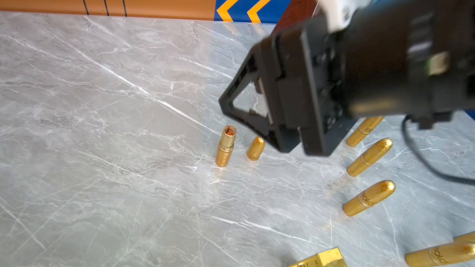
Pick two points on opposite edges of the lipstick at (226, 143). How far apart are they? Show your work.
Physical span ≈ 5.7 cm
Endpoints: (221, 167), (231, 125)
Span in pixels = √((231 - 221)² + (167 - 125)²) = 43 px
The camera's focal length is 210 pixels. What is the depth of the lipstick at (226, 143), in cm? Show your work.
Distance = focal length · physical span / span in pixels = 210 · 5.7 / 43 = 27.8 cm
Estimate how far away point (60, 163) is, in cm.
24.5
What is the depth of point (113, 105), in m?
0.304
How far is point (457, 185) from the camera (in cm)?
36.7
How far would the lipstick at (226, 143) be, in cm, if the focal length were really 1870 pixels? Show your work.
Distance = focal length · physical span / span in pixels = 1870 · 5.7 / 43 = 247.9 cm
